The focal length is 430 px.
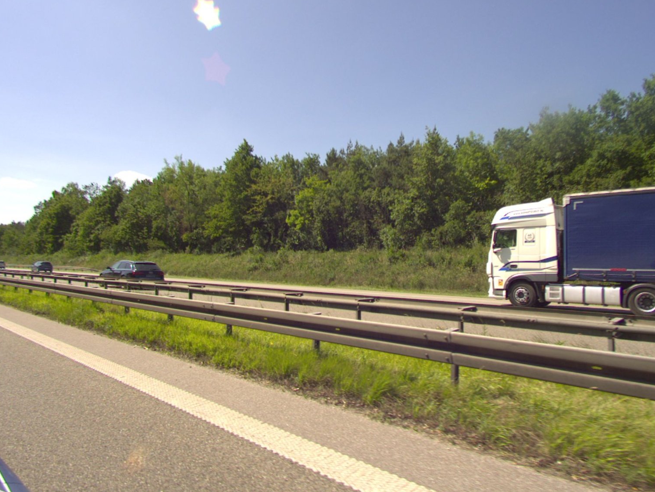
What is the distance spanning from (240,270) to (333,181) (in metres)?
14.8

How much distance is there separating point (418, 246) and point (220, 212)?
2697cm

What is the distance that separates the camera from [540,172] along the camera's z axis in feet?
116

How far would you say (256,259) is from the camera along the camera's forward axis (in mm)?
43878

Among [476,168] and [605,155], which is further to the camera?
[476,168]

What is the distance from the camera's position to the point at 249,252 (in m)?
46.8

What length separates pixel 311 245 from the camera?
46.3m

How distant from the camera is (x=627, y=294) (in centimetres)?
1363

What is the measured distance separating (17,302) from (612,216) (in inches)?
732

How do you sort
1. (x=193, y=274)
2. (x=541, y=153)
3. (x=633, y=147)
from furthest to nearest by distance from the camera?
1. (x=541, y=153)
2. (x=633, y=147)
3. (x=193, y=274)

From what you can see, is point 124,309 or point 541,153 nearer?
point 124,309

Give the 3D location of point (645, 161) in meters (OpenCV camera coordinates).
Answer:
(21.70, -5.64, 29.18)

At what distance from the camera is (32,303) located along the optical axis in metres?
12.3

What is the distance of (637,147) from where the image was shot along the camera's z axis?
29945mm

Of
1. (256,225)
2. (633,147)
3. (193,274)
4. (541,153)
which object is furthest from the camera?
(256,225)

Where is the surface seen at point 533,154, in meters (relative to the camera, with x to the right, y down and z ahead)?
(16.82, -7.25, 35.12)

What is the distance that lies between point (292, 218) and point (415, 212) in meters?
13.9

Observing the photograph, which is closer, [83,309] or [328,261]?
[83,309]

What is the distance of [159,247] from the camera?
63262 mm

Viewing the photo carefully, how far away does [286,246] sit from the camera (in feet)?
154

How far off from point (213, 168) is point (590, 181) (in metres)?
44.9

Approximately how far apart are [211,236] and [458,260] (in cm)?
3704

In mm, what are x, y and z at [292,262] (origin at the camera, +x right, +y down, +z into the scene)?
(-3281, 1458, 40946)
